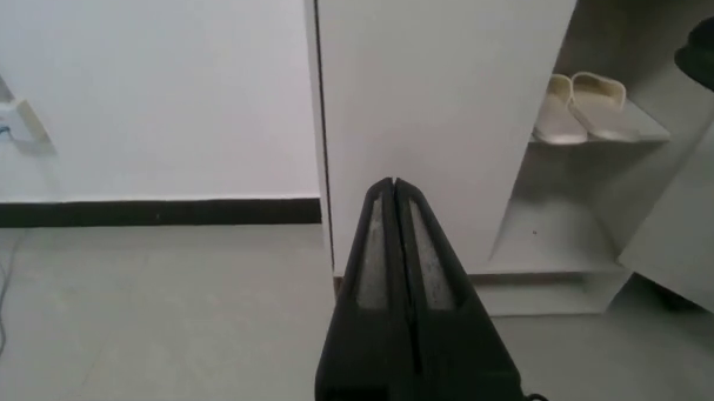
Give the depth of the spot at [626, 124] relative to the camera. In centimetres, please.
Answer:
46.2
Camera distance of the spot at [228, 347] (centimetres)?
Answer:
58.5
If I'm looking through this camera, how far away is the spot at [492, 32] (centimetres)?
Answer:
31.9
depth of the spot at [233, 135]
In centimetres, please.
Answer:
65.0
